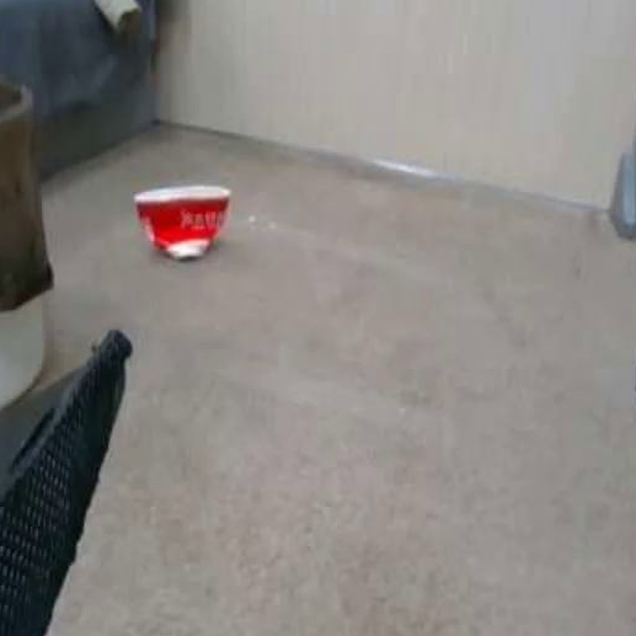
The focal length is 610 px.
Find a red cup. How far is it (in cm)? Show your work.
Location: (183, 217)
Edges: (140, 222), (223, 222)
Apparent size = 223 − 140 = 83 px
Actual size ≈ 13.6 cm
Distance from the camera = focal length × actual size / apparent size = 610 × 13.6 / 83 = 100.0 cm
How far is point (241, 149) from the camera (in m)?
1.509
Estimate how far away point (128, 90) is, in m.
1.452
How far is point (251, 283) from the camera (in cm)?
97.7
